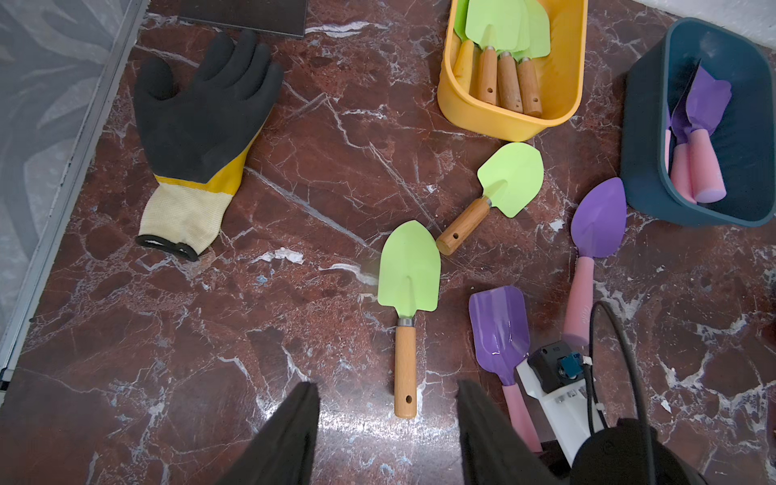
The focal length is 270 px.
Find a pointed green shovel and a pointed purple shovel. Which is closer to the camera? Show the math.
Pointed green shovel: at (408, 285), depth ≈ 31.3 cm
Pointed purple shovel: at (602, 211), depth ≈ 35.7 cm
Depths: 31.3 < 35.7
Closer: pointed green shovel
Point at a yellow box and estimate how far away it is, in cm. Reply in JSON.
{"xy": [470, 113], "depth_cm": 31.0}
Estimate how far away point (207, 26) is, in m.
0.33
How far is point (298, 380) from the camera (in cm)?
28.6
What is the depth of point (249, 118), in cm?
28.1
